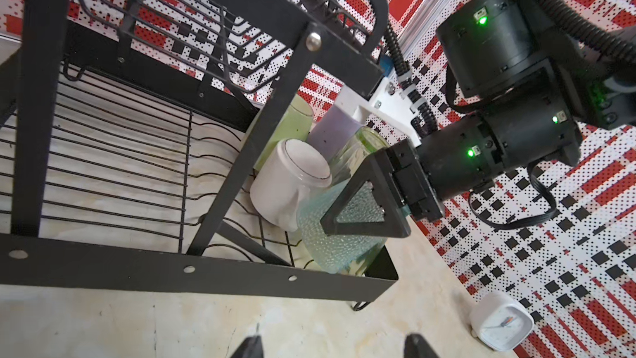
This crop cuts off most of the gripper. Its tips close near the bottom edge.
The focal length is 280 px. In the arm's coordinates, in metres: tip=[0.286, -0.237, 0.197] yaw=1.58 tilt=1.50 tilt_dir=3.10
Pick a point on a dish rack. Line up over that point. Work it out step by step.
Dish rack: pixel (92, 173)
Spot straight below the gripper: below the picture
Offset right in the picture ≈ -0.173 m
Offset up in the picture ≈ 0.186 m
Picture right, in the arm's axes = (cos(yaw), sin(yaw)) = (cos(1.58), sin(1.58)) = (-0.009, 1.000)
Picture up, in the arm's axes = (-sin(yaw), cos(yaw)) = (-1.000, -0.009)
Move = offset right × picture right + offset up × picture up = -0.173 × (-0.009, 1.000) + 0.186 × (-1.000, -0.009) = (-0.184, -0.175) m
Target = tip + move = (0.286, -0.237) + (-0.184, -0.175) = (0.102, -0.412) m
Length of the move = √((-0.184)² + (-0.175)²) = 0.254 m
Lined up to begin with (within 0.02 m)? 0.254 ≥ 0.02, so no
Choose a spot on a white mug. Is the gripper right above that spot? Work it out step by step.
White mug: pixel (295, 171)
Spot straight below the gripper: below the picture
Offset right in the picture ≈ 0.000 m
Offset up in the picture ≈ 0.234 m
Picture right, in the arm's axes = (cos(yaw), sin(yaw)) = (cos(1.58), sin(1.58)) = (-0.009, 1.000)
Picture up, in the arm's axes = (-sin(yaw), cos(yaw)) = (-1.000, -0.009)
Move = offset right × picture right + offset up × picture up = 0.000 × (-0.009, 1.000) + 0.234 × (-1.000, -0.009) = (-0.234, -0.002) m
Target = tip + move = (0.286, -0.237) + (-0.234, -0.002) = (0.052, -0.239) m
Length of the move = √((-0.234)² + (-0.002)²) = 0.234 m
Lined up (within 0.02 m)? 0.234 ≥ 0.02, so no
